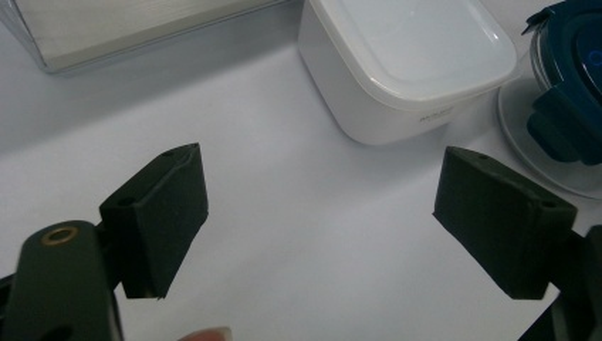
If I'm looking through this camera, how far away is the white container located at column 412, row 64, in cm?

Around 17.0 centimetres

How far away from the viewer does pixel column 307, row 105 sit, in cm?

Around 22.6 centimetres

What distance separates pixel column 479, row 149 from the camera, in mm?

Around 235 millimetres

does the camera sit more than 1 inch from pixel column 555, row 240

Yes

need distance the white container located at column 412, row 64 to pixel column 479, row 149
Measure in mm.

Around 108 millimetres

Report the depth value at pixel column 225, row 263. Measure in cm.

Around 17.0 centimetres

